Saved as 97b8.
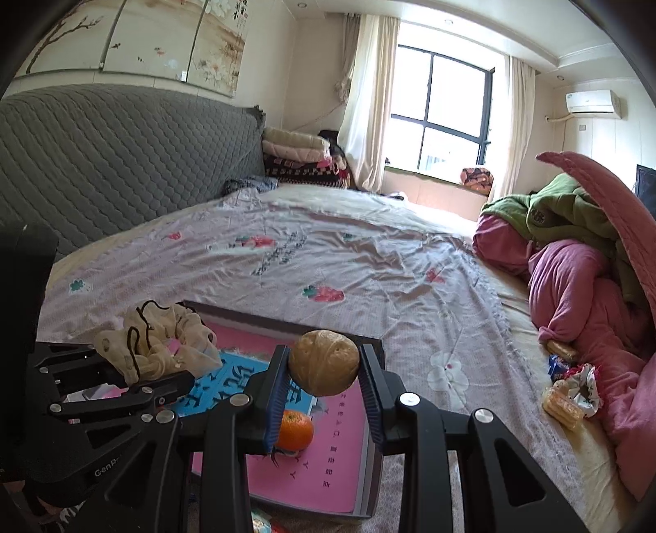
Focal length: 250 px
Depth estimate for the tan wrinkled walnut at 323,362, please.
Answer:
10.2cm
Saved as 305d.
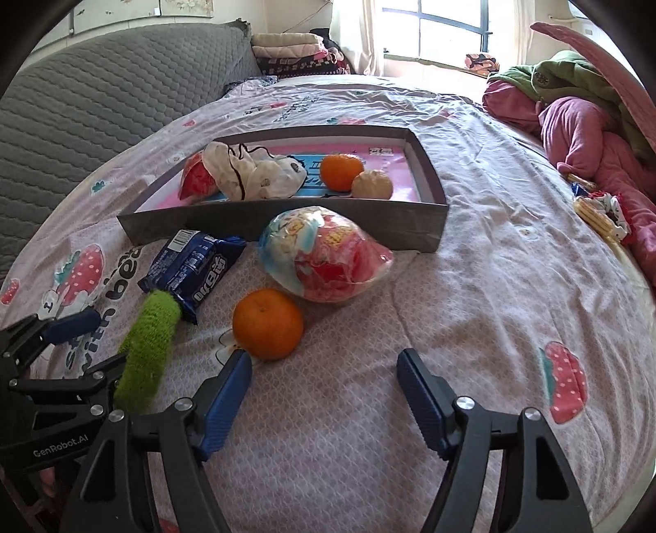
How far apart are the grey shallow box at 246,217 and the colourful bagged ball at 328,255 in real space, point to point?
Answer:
8.6cm
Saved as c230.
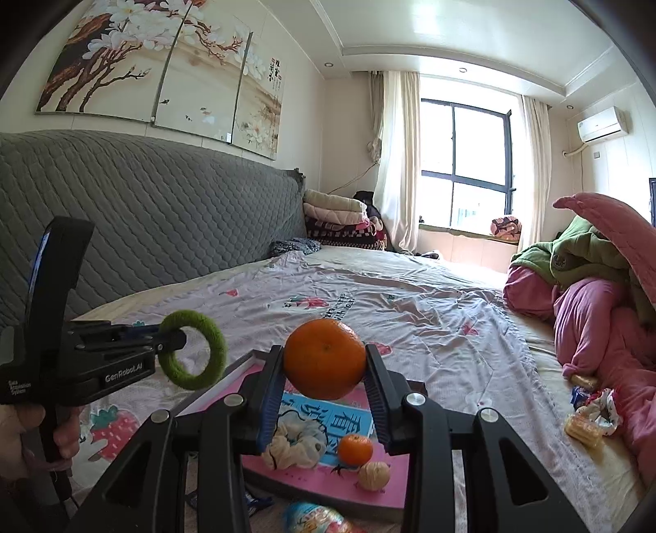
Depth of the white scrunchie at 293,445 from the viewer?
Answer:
22.5cm
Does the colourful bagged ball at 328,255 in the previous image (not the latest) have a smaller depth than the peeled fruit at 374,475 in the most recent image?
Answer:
yes
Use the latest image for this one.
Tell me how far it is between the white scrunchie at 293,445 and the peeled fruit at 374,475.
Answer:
8.9cm
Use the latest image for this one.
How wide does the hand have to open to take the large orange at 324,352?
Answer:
3.7cm
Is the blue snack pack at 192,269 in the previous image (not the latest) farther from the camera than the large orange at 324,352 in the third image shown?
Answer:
yes
